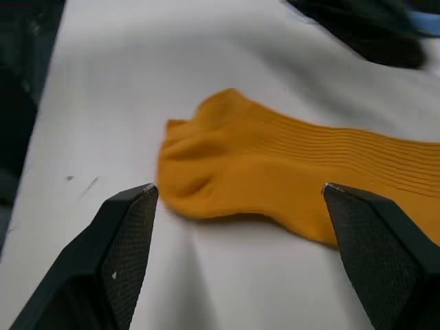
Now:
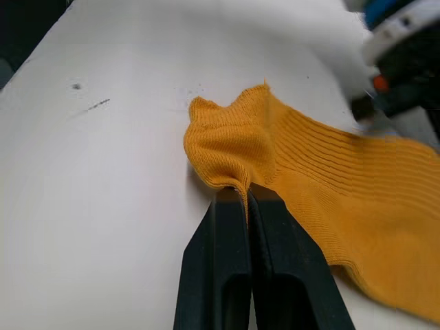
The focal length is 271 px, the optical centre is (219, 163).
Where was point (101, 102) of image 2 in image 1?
[93, 182]
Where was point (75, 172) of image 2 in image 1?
hidden
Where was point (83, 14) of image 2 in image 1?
[53, 117]
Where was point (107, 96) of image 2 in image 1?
[96, 175]
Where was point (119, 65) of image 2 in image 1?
[96, 146]
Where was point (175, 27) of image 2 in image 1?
[128, 95]
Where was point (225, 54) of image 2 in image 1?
[175, 100]
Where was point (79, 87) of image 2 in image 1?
[72, 178]
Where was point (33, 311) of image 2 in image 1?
out of view
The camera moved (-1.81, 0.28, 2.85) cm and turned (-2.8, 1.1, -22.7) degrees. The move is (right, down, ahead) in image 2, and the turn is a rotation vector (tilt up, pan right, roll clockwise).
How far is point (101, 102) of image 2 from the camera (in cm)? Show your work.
Match in image 1: (93, 182)
Lens distortion: small
With the camera's turn undone = (93, 182) rotated by (2.8, -1.1, 22.7) degrees = (92, 118)
Disparity in y = 118 - 102 = 16 px
Pixels from centre = 118 - 163 = -45 px
Depth = (focal length * move down - pixels from centre * move ahead) / disparity = (271 * 0.28 - (-45) * 2.85) / 16 = (75.88 - (-128.25)) / 16 = 204.13 / 16 = 12.8 cm
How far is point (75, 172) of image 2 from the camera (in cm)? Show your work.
Match in image 1: hidden, so can't triangulate
Estimated depth ~ 10.7 cm
